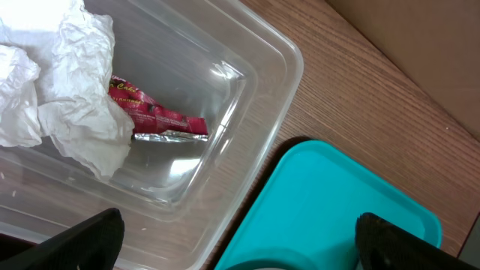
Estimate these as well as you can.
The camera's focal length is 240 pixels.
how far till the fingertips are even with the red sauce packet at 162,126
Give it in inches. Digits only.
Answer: 5.1
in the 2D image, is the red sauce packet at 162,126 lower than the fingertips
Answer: no
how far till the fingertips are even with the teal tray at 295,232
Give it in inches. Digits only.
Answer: 6.0
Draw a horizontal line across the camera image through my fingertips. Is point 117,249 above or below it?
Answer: below
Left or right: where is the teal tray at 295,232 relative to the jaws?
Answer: right
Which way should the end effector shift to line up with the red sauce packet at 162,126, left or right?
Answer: left
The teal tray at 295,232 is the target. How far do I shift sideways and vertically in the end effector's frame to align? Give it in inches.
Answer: right by 2.8, down by 6.9
